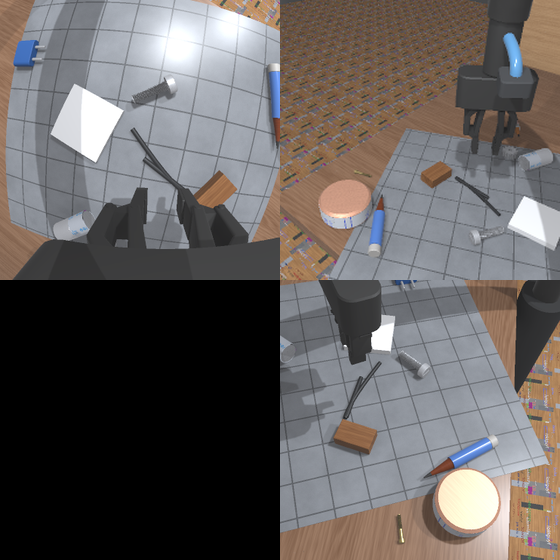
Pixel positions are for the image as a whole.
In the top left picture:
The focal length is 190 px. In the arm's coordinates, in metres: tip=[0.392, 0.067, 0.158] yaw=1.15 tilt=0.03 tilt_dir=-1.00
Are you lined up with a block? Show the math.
Block: at (215, 191)
Where the gripper would land: (159, 168)
Gap right in the image ≈ 0.073 m
Gap up in the image ≈ -0.026 m
Image right, in the arm's axes = (cos(yaw), sin(yaw)) = (cos(1.15), sin(1.15)) = (0.408, 0.913)
Image up, in the arm's axes = (-sin(yaw), cos(yaw)) = (-0.913, 0.408)
Move = gap right × image right + gap up × image up = 0.073 × (0.408, 0.913) + (-0.026) × (-0.913, 0.408) = (0.054, 0.056) m
Target = tip + move = (0.392, 0.067) + (0.054, 0.056) = (0.446, 0.123) m
Length of the move = √(0.054² + 0.056²) = 0.078 m
Lined up (within 0.02 m)? 0.078 ≥ 0.02, so no
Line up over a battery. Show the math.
Battery: at (74, 226)
Where the gripper would land: (159, 168)
Gap right in the image ≈ -0.115 m
Gap up in the image ≈ -0.081 m
Image right, in the arm's axes = (cos(yaw), sin(yaw)) = (cos(1.15), sin(1.15)) = (0.408, 0.913)
Image up, in the arm's axes = (-sin(yaw), cos(yaw)) = (-0.913, 0.408)
Move = gap right × image right + gap up × image up = -0.115 × (0.408, 0.913) + (-0.081) × (-0.913, 0.408) = (0.027, -0.138) m
Target = tip + move = (0.392, 0.067) + (0.027, -0.138) = (0.419, -0.071) m
Length of the move = √(0.027² + (-0.138)²) = 0.141 m
Lined up already (within 0.02 m)? 0.141 ≥ 0.02, so no
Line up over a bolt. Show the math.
Bolt: at (164, 86)
Where the gripper would land: (159, 168)
Gap right in the image ≈ 0.002 m
Gap up in the image ≈ 0.102 m
Image right, in the arm's axes = (cos(yaw), sin(yaw)) = (cos(1.15), sin(1.15)) = (0.408, 0.913)
Image up, in the arm's axes = (-sin(yaw), cos(yaw)) = (-0.913, 0.408)
Move = gap right × image right + gap up × image up = 0.002 × (0.408, 0.913) + 0.102 × (-0.913, 0.408) = (-0.092, 0.043) m
Target = tip + move = (0.392, 0.067) + (-0.092, 0.043) = (0.300, 0.110) m
Length of the move = √((-0.092)² + 0.043²) = 0.102 m
Lined up already (within 0.02 m)? 0.102 ≥ 0.02, so no
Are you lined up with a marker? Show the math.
Marker: at (276, 99)
Where the gripper would land: (159, 168)
Gap right in the image ≈ 0.156 m
Gap up in the image ≈ 0.099 m
Image right, in the arm's axes = (cos(yaw), sin(yaw)) = (cos(1.15), sin(1.15)) = (0.408, 0.913)
Image up, in the arm's axes = (-sin(yaw), cos(yaw)) = (-0.913, 0.408)
Move = gap right × image right + gap up × image up = 0.156 × (0.408, 0.913) + 0.099 × (-0.913, 0.408) = (-0.027, 0.183) m
Target = tip + move = (0.392, 0.067) + (-0.027, 0.183) = (0.365, 0.250) m
Length of the move = √((-0.027)² + 0.183²) = 0.185 m
Lined up (within 0.02 m)? 0.185 ≥ 0.02, so no
